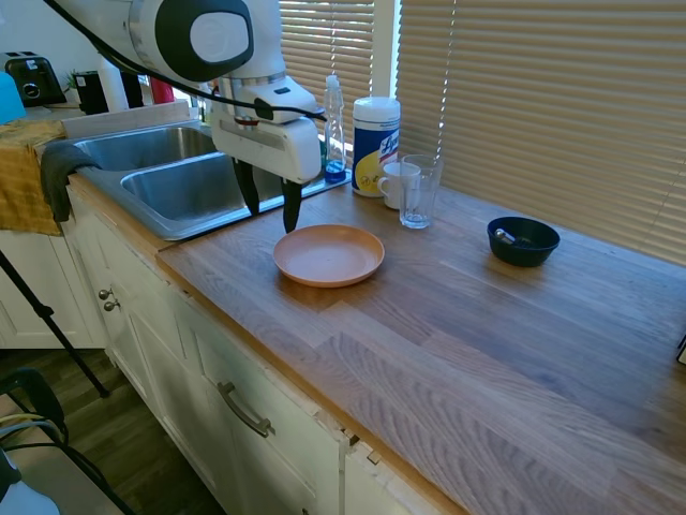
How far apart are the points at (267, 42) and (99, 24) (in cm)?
17.7
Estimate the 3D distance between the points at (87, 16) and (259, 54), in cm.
17.9
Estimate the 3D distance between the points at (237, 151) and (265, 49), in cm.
15.8
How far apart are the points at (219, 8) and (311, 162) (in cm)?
19.3
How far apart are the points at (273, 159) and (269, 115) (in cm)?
6.9
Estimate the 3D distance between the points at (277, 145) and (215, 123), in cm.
13.0
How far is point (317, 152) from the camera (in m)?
0.543
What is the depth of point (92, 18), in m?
0.446
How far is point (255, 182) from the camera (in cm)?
66.3
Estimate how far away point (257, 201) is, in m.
0.680
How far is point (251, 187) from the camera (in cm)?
65.9
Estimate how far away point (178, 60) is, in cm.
41.8
